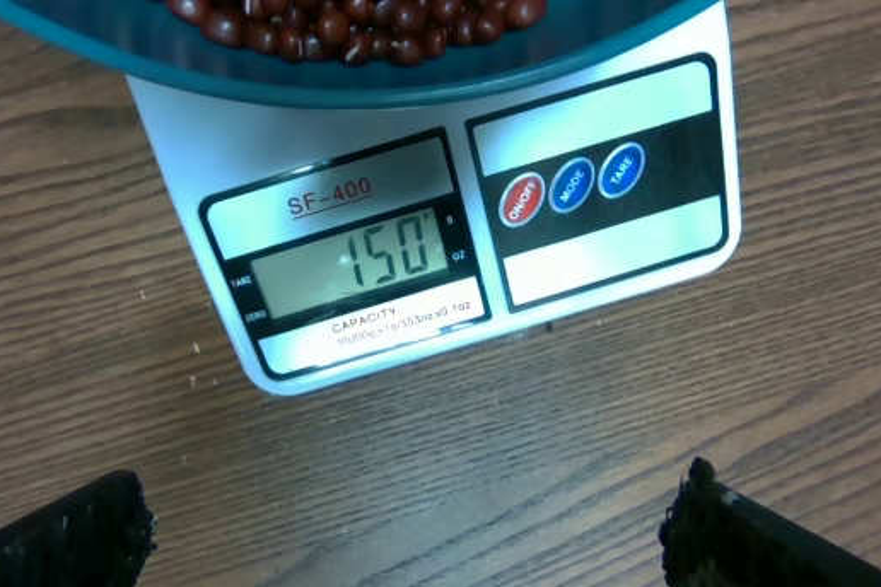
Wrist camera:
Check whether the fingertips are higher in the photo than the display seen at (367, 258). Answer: no
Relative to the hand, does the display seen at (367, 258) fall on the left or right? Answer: left
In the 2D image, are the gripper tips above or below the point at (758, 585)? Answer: above
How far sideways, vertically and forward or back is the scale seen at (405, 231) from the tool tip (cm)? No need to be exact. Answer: left 0 centimetres, up 2 centimetres and forward 8 centimetres
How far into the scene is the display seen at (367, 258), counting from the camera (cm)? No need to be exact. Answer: 15 centimetres
